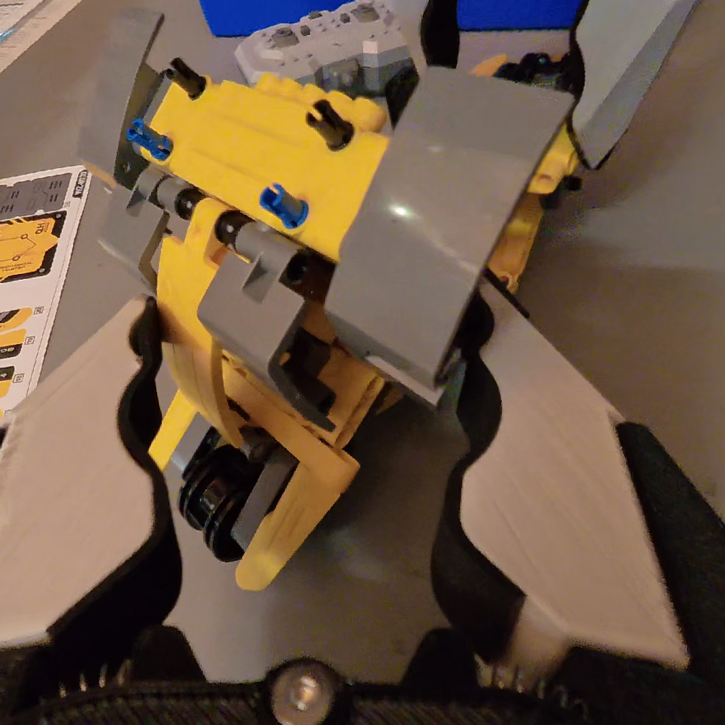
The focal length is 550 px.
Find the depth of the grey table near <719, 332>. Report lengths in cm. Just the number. 21.5
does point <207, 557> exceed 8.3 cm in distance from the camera Yep.
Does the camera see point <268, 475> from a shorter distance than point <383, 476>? Yep.
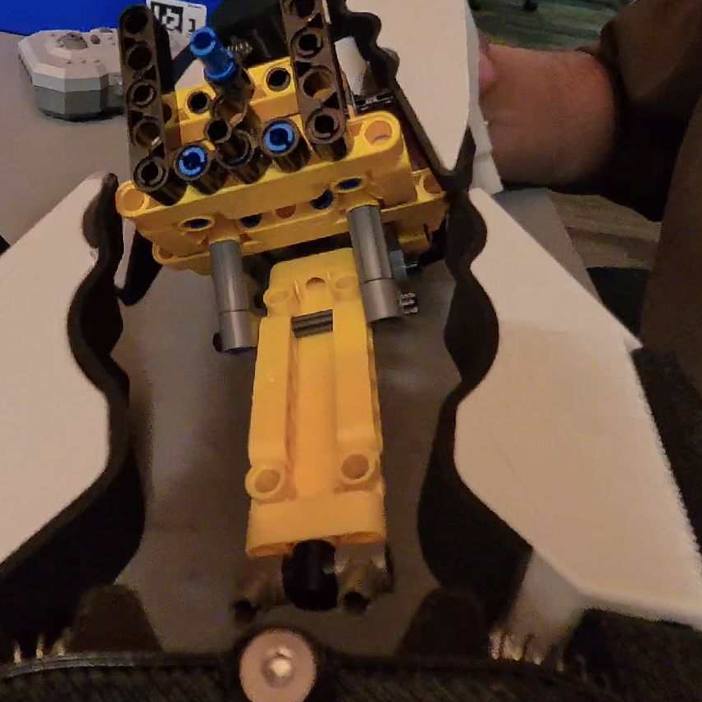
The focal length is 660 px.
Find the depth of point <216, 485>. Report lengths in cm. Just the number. 21.8
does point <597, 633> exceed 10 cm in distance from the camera Nope.
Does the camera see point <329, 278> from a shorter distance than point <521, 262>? Nope.
